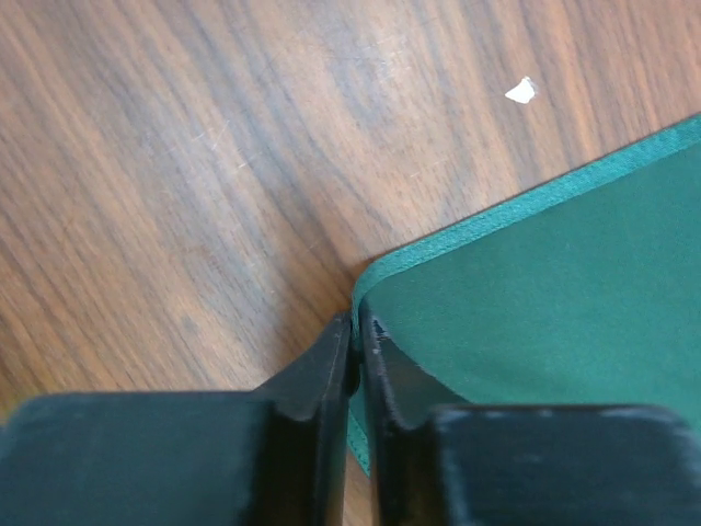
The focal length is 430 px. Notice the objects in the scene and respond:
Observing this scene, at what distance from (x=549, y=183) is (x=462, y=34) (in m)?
0.055

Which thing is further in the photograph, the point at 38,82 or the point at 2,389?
the point at 2,389

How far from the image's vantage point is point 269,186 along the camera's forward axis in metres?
0.141

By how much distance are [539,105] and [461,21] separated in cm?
3.6

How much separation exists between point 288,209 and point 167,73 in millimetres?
55

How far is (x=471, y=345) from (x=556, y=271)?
0.039 m

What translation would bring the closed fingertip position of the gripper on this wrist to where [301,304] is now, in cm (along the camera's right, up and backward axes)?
(-1.9, 0.6, 0.0)

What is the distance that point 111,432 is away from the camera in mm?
32

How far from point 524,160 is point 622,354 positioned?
0.081 meters

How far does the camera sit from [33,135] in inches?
5.27

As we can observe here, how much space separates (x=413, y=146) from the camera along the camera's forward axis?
0.140 metres

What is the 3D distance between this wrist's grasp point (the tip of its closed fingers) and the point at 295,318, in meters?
0.021

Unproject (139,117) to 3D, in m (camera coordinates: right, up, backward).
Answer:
(-0.069, 0.048, -0.134)

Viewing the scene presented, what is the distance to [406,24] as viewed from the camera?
13.2cm

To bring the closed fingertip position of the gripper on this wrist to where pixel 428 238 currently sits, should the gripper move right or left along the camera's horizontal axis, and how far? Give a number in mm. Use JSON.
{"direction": "right", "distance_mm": 25}

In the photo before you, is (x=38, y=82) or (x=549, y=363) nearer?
(x=38, y=82)

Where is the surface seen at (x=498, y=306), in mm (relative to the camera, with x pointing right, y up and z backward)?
(49, -13, -151)

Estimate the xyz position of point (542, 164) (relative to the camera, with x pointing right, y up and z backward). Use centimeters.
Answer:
(6.1, 3.5, -14.3)

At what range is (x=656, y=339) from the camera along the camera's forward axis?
0.513ft

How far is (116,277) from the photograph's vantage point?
14.5cm

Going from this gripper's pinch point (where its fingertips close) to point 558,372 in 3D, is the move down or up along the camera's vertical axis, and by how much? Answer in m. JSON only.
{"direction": "down", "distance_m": 0.020}

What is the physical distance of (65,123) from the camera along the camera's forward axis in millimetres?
133

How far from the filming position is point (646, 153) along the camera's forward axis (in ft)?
0.467

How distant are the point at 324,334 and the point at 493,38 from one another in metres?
0.105
